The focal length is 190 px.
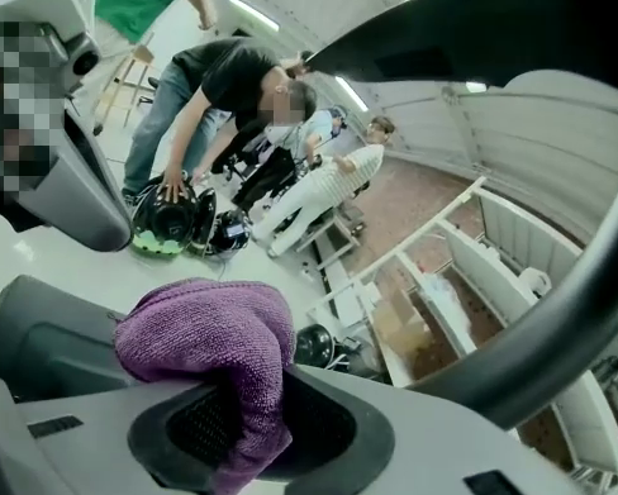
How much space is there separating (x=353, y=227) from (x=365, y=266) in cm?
69.9

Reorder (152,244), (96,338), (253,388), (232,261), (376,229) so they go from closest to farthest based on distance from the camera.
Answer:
(253,388) → (96,338) → (152,244) → (232,261) → (376,229)

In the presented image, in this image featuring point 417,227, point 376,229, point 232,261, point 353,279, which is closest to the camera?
point 232,261

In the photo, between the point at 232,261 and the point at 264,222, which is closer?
the point at 232,261

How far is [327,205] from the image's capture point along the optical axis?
1860 millimetres

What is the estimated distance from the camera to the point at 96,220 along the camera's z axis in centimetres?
5.9

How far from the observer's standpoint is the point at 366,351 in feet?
4.25

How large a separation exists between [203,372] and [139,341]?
3.5 cm

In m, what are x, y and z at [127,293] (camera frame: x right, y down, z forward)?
(-0.788, 0.184, 0.593)

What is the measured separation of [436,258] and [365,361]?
1468 millimetres

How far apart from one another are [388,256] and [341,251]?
4.444 ft

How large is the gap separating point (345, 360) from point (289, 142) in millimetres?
1893

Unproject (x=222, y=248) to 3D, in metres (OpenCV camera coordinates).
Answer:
(-0.546, 0.000, 1.135)

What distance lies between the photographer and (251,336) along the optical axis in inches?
2.93

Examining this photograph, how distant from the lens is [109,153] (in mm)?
938

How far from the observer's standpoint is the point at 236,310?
0.08 m

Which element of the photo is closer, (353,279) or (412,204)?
(353,279)

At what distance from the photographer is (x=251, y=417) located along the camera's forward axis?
6.8 cm

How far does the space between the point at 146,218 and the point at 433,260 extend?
8.332 ft

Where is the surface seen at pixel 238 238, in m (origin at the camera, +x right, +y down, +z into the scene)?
(-0.442, -0.062, 1.163)

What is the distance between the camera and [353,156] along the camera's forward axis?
158.5cm

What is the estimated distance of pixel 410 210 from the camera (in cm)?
274.5

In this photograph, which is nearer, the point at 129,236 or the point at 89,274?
the point at 129,236
